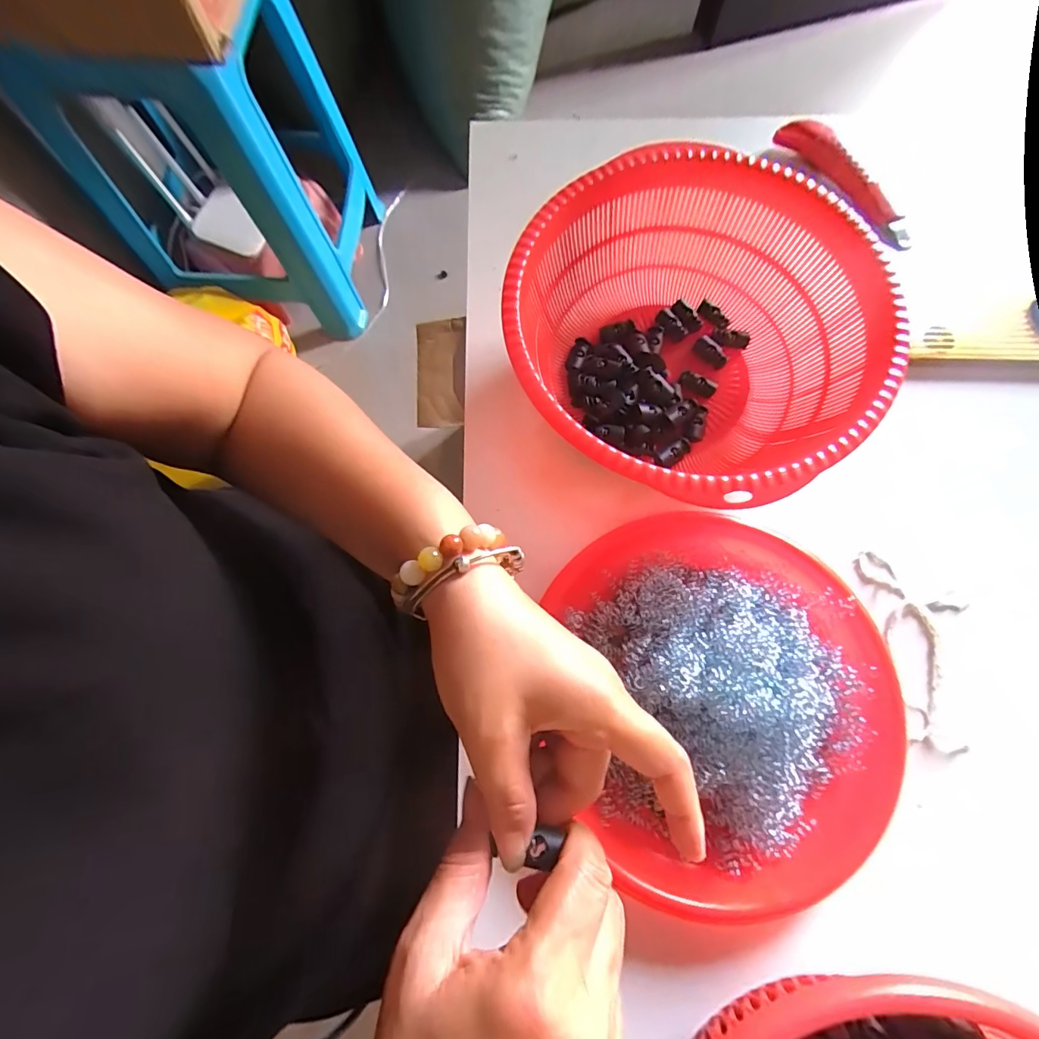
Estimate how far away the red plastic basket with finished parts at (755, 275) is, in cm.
32.0
